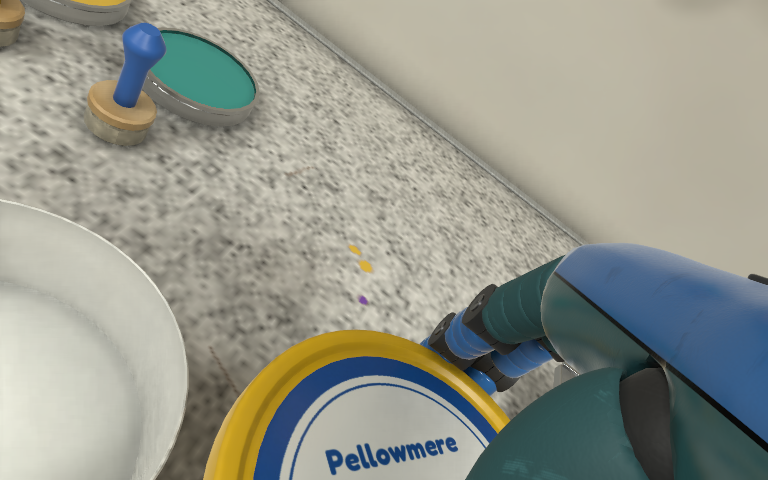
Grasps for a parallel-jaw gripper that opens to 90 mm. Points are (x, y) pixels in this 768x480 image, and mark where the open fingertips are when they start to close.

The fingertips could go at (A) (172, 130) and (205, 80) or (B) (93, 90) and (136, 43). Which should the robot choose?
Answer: B

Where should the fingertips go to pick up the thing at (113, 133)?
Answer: [[93, 56], [173, 89]]

